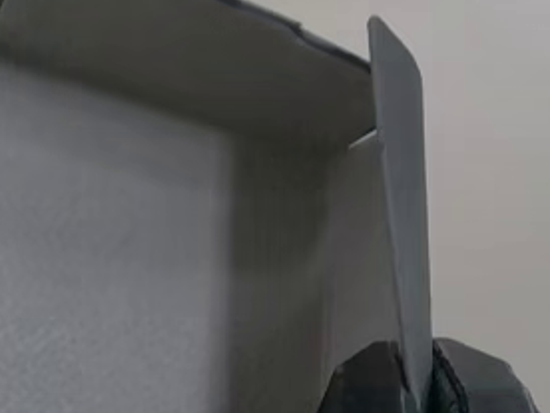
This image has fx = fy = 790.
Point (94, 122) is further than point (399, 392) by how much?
about 6 centimeters
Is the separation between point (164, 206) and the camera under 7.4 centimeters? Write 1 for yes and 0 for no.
0
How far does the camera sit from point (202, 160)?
about 13 centimeters
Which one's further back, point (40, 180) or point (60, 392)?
point (40, 180)
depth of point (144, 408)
about 10 centimeters
